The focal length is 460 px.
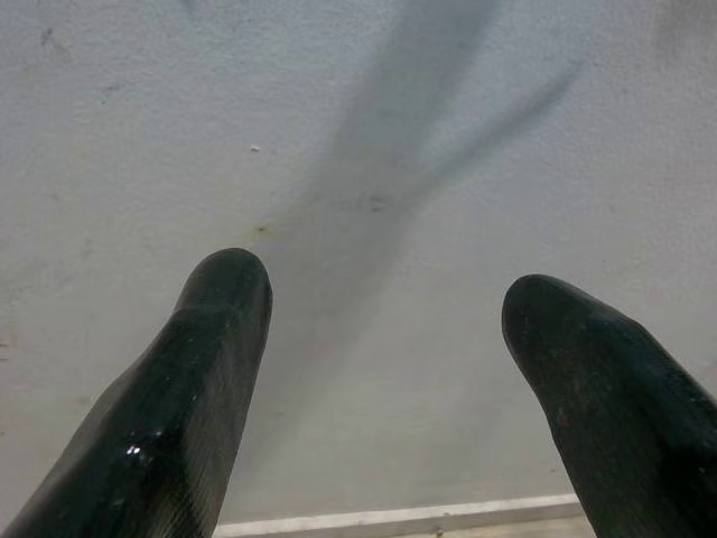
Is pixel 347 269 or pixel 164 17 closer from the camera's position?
pixel 164 17

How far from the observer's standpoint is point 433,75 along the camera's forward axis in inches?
10.33

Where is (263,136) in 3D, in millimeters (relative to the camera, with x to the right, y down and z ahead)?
(-58, -78, 269)

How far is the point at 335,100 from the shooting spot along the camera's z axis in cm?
26.2

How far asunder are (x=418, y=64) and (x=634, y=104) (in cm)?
15.5

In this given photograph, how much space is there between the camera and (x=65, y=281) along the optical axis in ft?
1.036

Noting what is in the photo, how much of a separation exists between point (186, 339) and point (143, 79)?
21.8 cm

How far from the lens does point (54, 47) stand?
21.9cm

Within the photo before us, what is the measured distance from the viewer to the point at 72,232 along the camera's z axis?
290mm

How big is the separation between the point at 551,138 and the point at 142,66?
0.252 metres

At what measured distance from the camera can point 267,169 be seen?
0.285 m

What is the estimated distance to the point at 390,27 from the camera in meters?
0.240

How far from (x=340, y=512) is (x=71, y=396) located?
517mm

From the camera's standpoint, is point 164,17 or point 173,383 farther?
point 164,17

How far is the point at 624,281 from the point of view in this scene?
1.413 ft

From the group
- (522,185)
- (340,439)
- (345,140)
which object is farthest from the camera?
(340,439)

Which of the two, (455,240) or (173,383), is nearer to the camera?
(173,383)

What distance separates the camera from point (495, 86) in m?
0.274

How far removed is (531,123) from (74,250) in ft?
1.021

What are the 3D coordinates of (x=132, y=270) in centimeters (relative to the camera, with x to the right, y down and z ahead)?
(-16.2, 0.1, 32.0)

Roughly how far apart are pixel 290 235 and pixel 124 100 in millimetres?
130

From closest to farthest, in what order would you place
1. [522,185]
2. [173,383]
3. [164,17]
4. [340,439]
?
1. [173,383]
2. [164,17]
3. [522,185]
4. [340,439]

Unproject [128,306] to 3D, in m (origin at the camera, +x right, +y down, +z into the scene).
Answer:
(-0.177, 0.028, 0.343)
